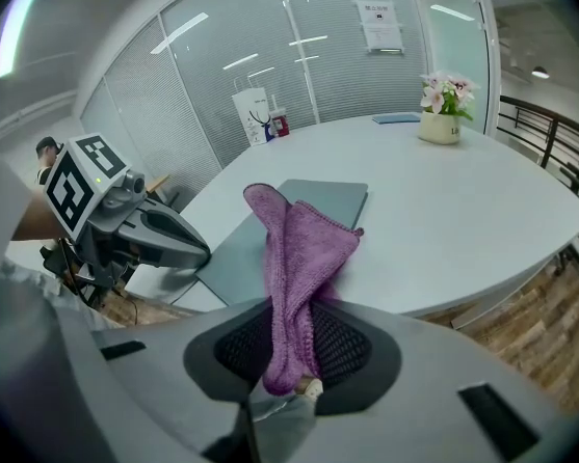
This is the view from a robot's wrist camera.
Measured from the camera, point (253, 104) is 0.632 m away.
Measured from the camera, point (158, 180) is 1.541 m away.
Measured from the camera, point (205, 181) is 1.751 m away.
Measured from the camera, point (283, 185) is 0.279 m away.
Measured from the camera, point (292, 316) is 0.098 m away.
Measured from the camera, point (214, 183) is 0.464 m away.
